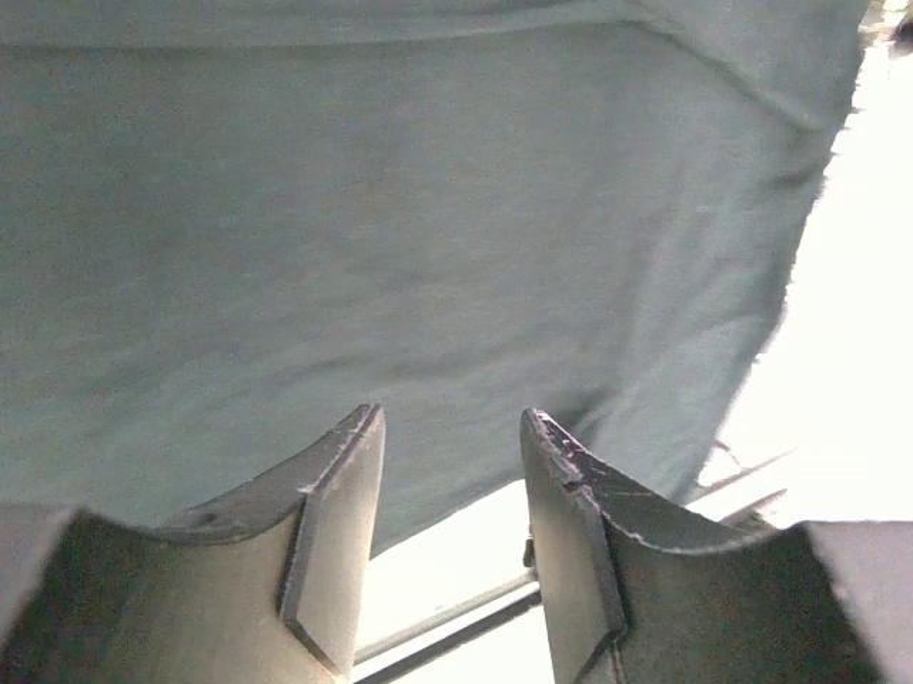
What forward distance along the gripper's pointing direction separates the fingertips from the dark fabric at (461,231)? It's 4.9 in.
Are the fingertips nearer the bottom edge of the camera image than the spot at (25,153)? Yes.
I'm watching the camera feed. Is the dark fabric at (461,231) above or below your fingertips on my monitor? In the picture, the dark fabric at (461,231) is above the fingertips.
